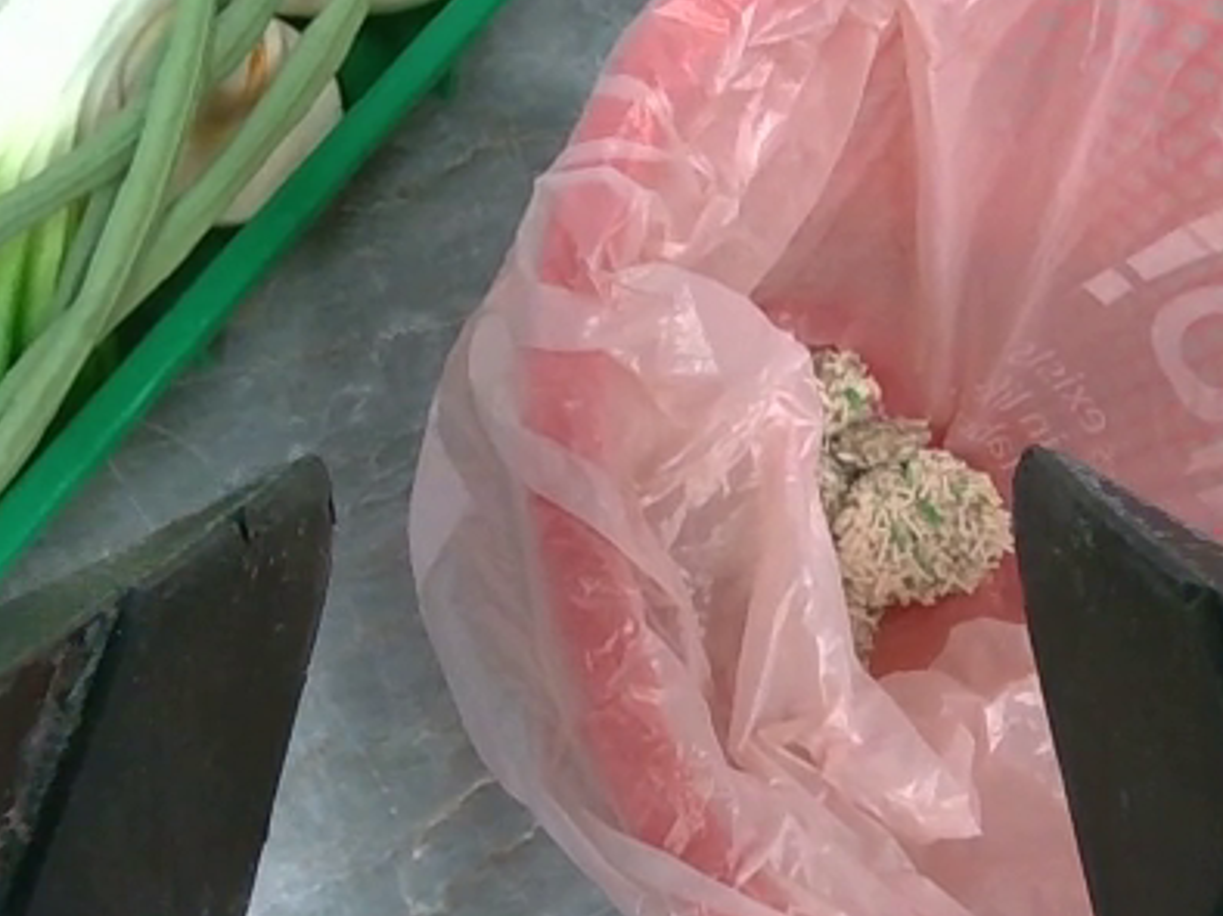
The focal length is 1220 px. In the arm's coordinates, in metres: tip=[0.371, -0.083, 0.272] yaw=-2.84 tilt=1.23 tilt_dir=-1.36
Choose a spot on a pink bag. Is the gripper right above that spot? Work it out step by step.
Pink bag: pixel (1072, 125)
Going straight down, the gripper lands at: (609, 545)
Offset right in the image ≈ 0.127 m
Offset up in the image ≈ 0.120 m
Image right, in the arm's axes = (cos(yaw), sin(yaw)) = (cos(-2.84), sin(-2.84)) = (-0.955, -0.297)
Image up, in the arm's axes = (-sin(yaw), cos(yaw)) = (0.297, -0.955)
Move = offset right × image right + offset up × image up = 0.127 × (-0.955, -0.297) + 0.120 × (0.297, -0.955) = (-0.086, -0.152) m
New position = tip + move = (0.371, -0.083) + (-0.086, -0.152) = (0.285, -0.235) m
Length of the move = √((-0.086)² + (-0.152)²) = 0.175 m
Lined up (within 0.02 m)? 0.175 ≥ 0.02, so no
